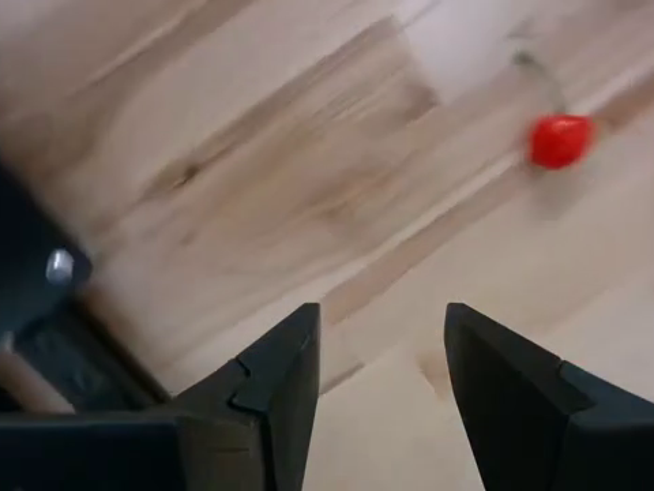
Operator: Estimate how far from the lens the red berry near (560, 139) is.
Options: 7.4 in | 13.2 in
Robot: 7.4 in
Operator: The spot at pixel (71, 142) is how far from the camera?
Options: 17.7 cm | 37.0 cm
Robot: 17.7 cm
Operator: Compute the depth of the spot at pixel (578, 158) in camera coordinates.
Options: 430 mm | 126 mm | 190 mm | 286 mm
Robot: 190 mm
